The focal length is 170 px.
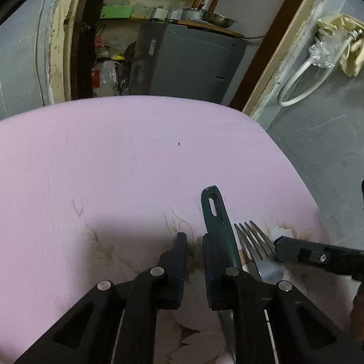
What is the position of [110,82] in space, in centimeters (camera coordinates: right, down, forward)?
(-55.3, -76.5, 108.0)

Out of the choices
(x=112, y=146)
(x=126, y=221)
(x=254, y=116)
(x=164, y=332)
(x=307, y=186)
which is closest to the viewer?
(x=164, y=332)

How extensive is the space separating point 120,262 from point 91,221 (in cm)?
3.7

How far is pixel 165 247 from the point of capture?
11.6 cm

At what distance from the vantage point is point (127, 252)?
10.7cm

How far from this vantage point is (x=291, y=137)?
2.020 feet

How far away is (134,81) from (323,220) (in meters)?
1.272

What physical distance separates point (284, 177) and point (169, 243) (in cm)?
16.8

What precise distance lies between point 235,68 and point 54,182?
1.071 meters

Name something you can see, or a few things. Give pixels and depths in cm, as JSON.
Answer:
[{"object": "green-handled knife", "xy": [219, 221], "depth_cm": 13.8}, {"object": "grey cabinet", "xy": [189, 61], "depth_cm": 71.4}, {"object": "steel fork", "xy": [257, 246], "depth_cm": 13.2}, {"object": "pink tabletop", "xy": [113, 156], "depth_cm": 14.3}]

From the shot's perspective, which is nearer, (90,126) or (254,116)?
(90,126)

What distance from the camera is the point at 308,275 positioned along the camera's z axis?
12.1 cm

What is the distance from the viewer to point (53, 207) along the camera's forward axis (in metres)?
0.106

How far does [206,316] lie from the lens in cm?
9.0

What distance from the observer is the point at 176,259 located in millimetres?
86

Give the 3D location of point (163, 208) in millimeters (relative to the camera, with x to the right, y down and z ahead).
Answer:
(-14, 21, 134)

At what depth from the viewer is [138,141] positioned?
159 mm

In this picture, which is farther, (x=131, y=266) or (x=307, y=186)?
(x=307, y=186)
